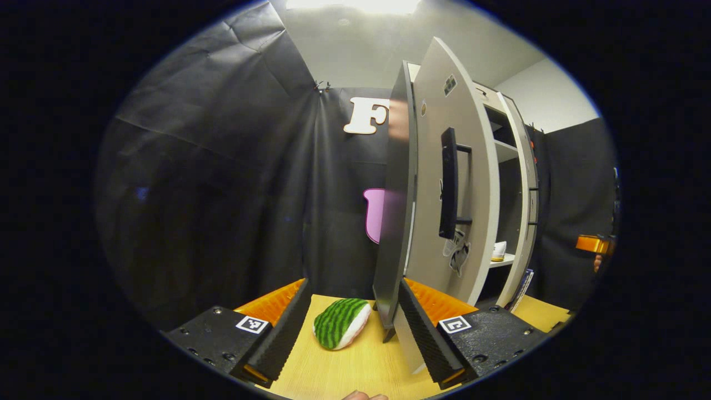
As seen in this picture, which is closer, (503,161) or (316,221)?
(503,161)

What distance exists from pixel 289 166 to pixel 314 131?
1.004ft

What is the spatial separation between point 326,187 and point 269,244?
40.1 centimetres

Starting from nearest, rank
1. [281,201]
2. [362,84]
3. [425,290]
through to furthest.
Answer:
1. [425,290]
2. [281,201]
3. [362,84]

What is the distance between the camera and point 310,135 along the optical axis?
33.75 inches

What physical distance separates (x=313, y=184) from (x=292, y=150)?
0.708 ft

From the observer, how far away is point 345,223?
822mm

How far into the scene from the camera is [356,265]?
31.51 inches

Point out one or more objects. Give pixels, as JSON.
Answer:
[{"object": "light wooden tabletop", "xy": [355, 372]}]

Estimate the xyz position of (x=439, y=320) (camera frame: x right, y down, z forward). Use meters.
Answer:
(0.048, 0.078, 0.071)

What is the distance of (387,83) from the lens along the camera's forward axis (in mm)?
956

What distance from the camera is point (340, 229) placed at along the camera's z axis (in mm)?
821

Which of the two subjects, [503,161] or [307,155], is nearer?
[503,161]

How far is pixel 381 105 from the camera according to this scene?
868 millimetres

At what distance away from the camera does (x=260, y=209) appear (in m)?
0.571

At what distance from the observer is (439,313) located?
79 mm

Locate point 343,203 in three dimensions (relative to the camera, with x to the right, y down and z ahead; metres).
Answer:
(-0.058, 0.009, 0.832)

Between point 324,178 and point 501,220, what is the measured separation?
2.741ft
